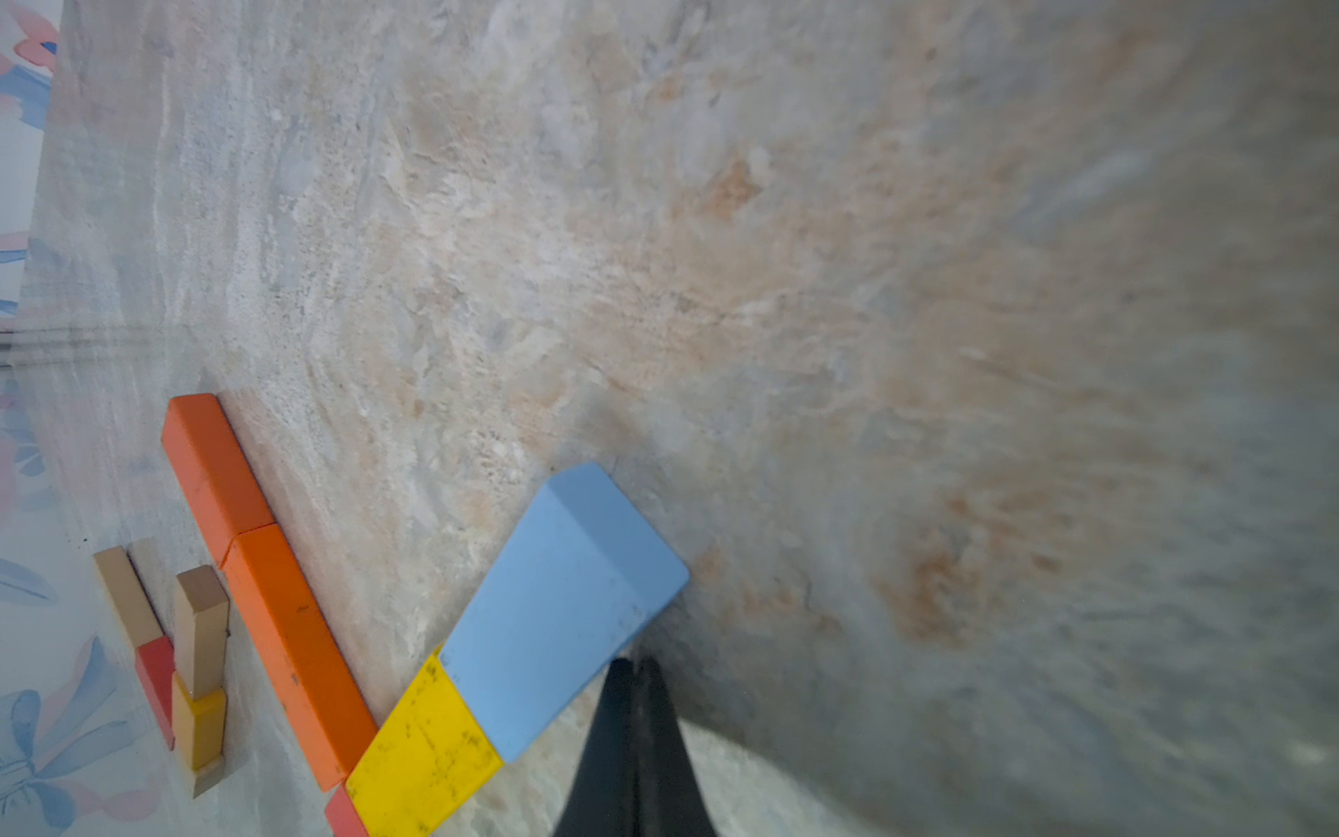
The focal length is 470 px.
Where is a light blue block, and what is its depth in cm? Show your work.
Position in the image: (588, 573)
Endpoints: (497, 560), (604, 665)
Size in pixels = √((604 − 497)² + (665 − 560)²) = 150 px
Actual size ≈ 2.8 cm
Distance = focal length × actual size ÷ size in pixels = 470 × 2.8 ÷ 150 = 8.8 cm
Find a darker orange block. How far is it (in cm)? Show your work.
Position in the image: (328, 713)
Endpoints: (267, 670), (333, 639)
Size in pixels = √((333 − 267)² + (670 − 639)²) = 73 px
Actual size ≈ 2.7 cm
Distance = focal length × actual size ÷ size in pixels = 470 × 2.7 ÷ 73 = 17.4 cm
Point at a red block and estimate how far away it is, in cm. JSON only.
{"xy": [155, 667], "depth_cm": 29.8}
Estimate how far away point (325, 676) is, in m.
0.166
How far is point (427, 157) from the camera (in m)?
0.108
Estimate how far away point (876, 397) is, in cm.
6.8
